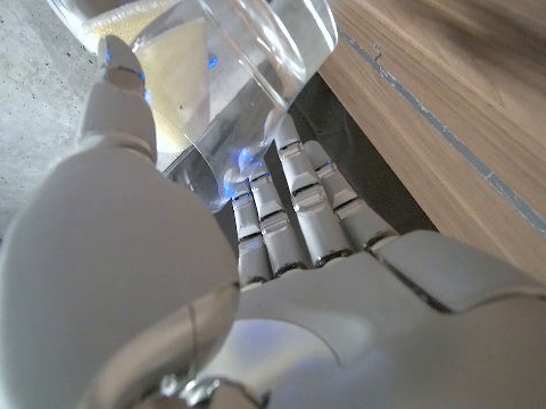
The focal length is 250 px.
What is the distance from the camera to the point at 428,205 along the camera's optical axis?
0.46 m

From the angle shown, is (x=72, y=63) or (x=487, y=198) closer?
(x=487, y=198)

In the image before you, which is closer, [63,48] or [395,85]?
[395,85]

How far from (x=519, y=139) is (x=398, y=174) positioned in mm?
340

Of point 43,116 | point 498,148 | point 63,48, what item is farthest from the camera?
point 43,116

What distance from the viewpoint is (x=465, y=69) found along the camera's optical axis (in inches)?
8.32

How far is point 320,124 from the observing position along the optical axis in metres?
0.71

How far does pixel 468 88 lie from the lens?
0.22 meters

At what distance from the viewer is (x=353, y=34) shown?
37.7 cm

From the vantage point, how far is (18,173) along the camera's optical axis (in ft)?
3.01

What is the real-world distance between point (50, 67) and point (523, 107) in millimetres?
1051

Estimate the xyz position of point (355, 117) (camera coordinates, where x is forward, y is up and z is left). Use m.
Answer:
(0.622, 0.188, -0.192)

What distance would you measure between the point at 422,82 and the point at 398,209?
29.0 cm

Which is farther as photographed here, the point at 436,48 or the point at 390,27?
the point at 390,27

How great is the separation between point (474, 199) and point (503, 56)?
6.74 inches

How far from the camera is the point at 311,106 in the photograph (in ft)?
2.47

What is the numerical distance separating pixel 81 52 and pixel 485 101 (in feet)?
3.18

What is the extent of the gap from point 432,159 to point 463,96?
0.432 feet

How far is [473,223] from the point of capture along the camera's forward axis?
33.7 centimetres

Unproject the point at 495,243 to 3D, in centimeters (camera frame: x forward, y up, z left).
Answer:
(31.3, -4.2, -25.4)

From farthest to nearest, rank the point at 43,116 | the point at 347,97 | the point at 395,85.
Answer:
the point at 43,116 > the point at 347,97 > the point at 395,85

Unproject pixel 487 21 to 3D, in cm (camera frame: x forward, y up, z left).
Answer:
(17.2, 10.5, -13.2)

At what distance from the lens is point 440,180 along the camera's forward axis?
1.186ft
